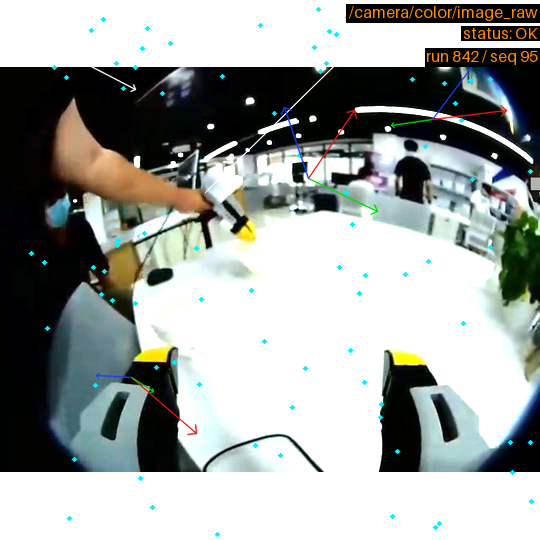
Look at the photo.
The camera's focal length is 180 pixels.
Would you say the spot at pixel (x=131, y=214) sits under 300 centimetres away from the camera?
No.
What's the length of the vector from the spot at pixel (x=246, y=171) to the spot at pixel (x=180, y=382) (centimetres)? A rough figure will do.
668
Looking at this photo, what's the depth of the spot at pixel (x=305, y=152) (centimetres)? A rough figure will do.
532
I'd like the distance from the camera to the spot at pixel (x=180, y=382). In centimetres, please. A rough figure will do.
20
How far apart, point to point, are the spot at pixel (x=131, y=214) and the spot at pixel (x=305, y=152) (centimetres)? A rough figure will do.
617
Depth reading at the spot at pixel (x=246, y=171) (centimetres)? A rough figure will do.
559
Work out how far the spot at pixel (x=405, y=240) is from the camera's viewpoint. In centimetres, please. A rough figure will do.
66
